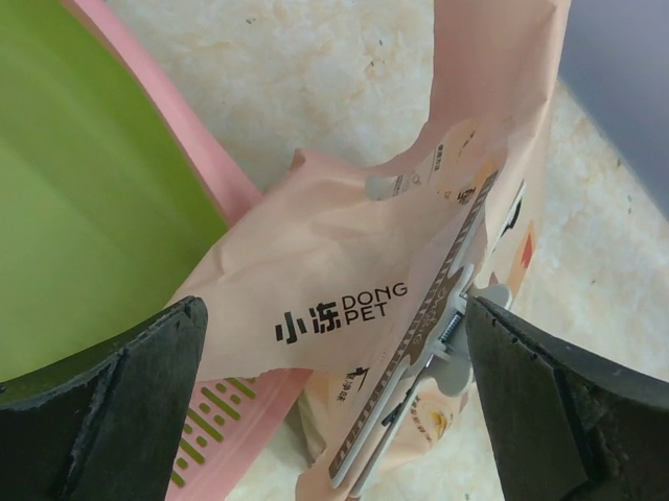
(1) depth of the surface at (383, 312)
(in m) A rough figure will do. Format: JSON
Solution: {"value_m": 0.20}
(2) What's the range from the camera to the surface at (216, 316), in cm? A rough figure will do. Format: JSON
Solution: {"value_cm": 20}
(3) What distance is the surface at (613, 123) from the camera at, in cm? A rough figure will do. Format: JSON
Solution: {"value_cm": 60}
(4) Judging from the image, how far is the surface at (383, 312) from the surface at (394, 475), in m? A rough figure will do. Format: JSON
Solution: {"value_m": 0.22}
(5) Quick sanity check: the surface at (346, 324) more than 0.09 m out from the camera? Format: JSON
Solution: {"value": true}
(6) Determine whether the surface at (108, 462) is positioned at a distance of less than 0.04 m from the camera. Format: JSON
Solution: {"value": false}
